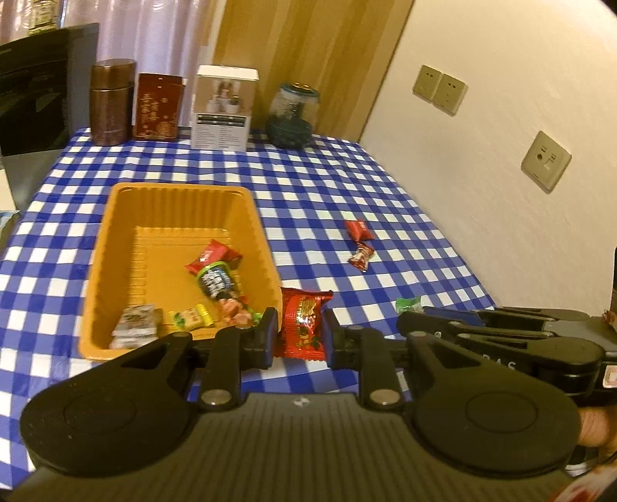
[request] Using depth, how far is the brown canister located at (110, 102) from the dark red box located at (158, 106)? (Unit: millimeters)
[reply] about 116 millimeters
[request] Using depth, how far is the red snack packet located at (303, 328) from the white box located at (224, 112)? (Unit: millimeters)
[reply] about 560 millimeters
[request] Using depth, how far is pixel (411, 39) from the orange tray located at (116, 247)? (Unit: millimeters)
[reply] about 862 millimeters
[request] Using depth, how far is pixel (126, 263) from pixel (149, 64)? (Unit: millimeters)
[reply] about 1338 millimeters
